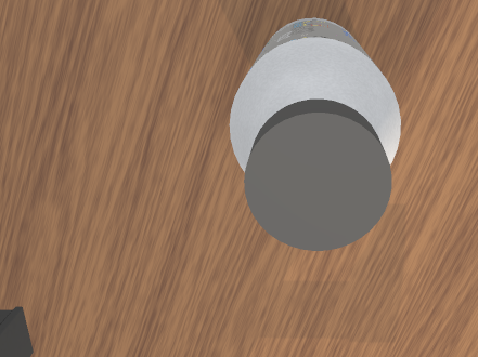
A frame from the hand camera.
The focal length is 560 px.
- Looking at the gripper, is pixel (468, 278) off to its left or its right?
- right
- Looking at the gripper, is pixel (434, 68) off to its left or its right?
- right
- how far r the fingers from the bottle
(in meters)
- 0.041 meters
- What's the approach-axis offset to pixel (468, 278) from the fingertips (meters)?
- 0.146 meters
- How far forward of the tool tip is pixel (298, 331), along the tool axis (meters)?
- 0.140 meters
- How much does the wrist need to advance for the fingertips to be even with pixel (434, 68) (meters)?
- 0.154 meters
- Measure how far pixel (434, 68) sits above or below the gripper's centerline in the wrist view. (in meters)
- up: 0.021 meters
